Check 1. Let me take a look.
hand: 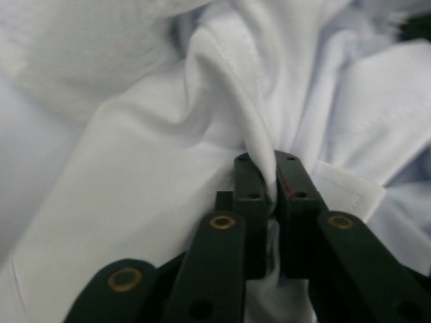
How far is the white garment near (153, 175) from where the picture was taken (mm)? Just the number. 124
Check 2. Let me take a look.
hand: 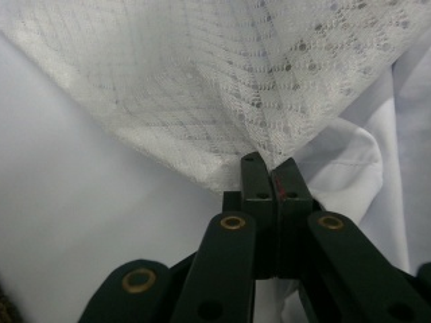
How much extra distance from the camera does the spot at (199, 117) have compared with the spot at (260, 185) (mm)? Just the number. 42
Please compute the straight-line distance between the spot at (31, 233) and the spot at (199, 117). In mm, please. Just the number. 102
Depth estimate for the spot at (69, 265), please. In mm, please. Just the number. 147
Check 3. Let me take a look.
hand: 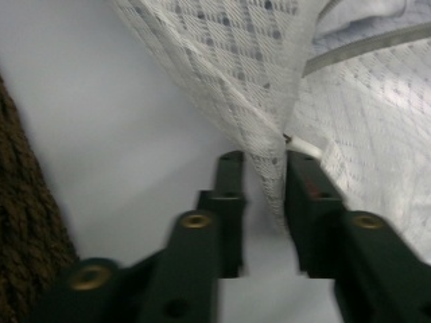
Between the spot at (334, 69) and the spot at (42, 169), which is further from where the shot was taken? spot at (42, 169)
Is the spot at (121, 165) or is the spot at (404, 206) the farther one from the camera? spot at (121, 165)
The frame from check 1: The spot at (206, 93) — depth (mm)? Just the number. 115
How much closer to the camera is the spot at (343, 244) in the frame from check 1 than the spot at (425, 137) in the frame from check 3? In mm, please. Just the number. 53
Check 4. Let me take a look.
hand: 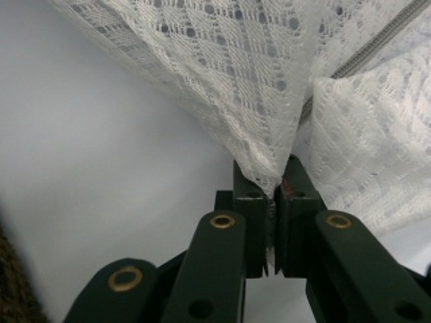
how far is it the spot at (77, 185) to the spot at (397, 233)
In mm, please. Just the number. 119
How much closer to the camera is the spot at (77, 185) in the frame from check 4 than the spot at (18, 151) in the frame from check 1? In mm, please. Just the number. 35
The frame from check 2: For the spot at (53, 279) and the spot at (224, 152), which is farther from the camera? spot at (53, 279)
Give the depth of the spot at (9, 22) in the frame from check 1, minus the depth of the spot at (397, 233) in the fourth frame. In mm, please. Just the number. 65
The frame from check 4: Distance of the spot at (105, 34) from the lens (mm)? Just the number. 83
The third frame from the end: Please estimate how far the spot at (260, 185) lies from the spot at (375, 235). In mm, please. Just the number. 97
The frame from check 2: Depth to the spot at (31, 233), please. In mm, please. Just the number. 149
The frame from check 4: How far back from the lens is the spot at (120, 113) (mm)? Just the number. 124
